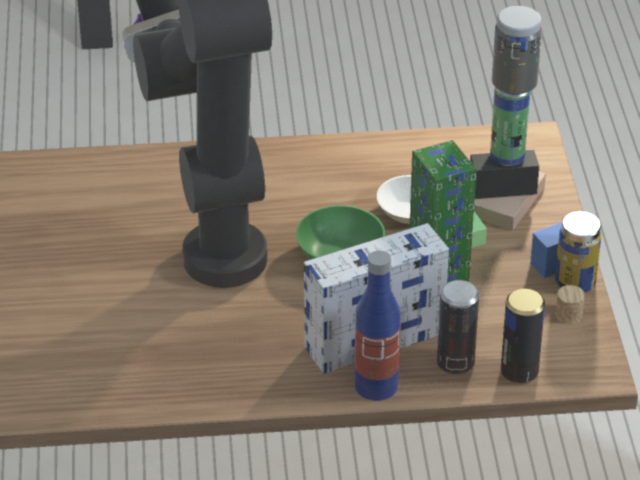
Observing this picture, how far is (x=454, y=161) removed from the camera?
9.347 feet

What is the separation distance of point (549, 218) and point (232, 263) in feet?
1.632

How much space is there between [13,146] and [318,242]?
1.860m

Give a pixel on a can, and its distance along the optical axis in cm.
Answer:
[522, 336], 274.5 cm

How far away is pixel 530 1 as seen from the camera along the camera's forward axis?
204.86 inches

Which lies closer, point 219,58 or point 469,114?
point 219,58

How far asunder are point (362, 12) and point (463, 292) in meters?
2.502

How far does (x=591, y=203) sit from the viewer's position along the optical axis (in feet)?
14.998

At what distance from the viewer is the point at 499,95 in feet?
9.744

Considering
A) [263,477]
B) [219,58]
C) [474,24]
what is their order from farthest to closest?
[474,24], [263,477], [219,58]

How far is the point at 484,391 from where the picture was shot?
2.795 metres

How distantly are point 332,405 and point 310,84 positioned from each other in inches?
87.92

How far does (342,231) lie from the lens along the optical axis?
9.991 ft

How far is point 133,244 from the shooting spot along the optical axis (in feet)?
9.961

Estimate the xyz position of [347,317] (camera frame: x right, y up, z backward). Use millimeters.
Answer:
(37, -106, -2773)

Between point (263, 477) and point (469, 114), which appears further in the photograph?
point (469, 114)

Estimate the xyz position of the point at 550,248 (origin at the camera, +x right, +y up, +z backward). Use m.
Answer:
(0.333, -0.012, -2.944)

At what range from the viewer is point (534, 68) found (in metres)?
2.934
